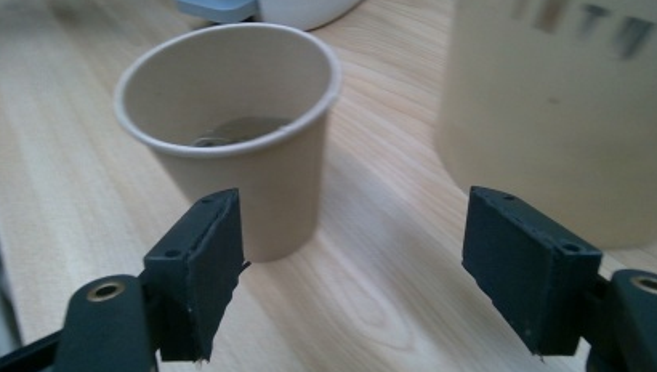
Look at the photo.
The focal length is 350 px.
Give a pixel on any cup, and its distance along the optical axis in cm. If it isn't there, say "n/a". <226, 137>, 15.6 centimetres
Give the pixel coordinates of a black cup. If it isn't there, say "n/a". n/a
